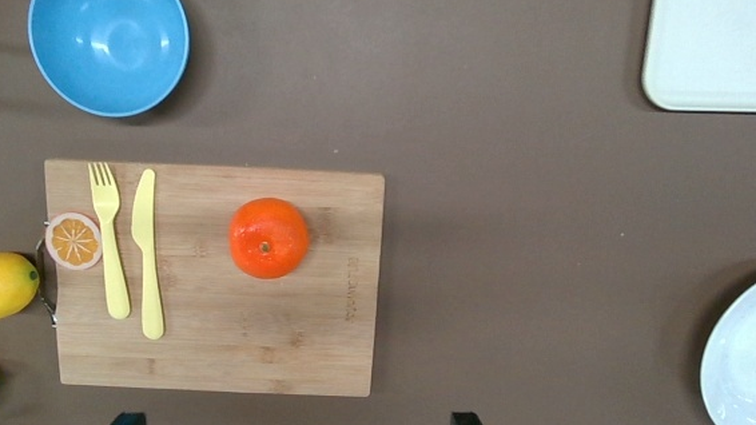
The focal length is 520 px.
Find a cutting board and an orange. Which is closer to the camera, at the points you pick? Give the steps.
Cutting board: at (294, 333), depth: about 54.0 cm
Orange: at (267, 233), depth: about 46.1 cm
Depths: 46.1 < 54.0
Closer to the camera: orange
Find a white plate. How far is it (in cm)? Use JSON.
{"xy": [727, 370], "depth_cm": 55.7}
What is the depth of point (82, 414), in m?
0.571
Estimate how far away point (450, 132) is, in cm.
51.0
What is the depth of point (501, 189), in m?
0.522
